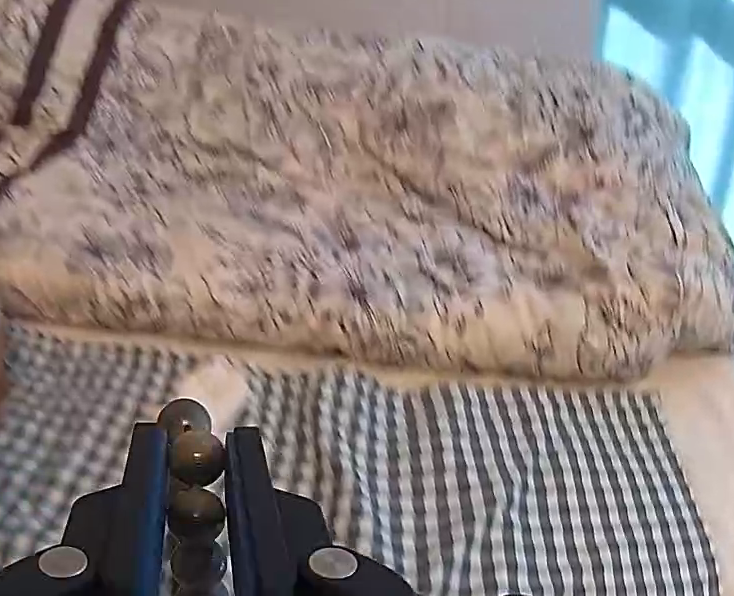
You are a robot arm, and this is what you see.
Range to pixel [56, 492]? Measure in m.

The camera is 0.402 metres from pixel [56, 492].

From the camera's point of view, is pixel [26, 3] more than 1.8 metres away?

No

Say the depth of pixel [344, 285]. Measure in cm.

That's 58.9 centimetres.

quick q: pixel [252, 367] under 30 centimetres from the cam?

No

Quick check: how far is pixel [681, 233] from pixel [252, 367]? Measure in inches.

About 19.9 inches.

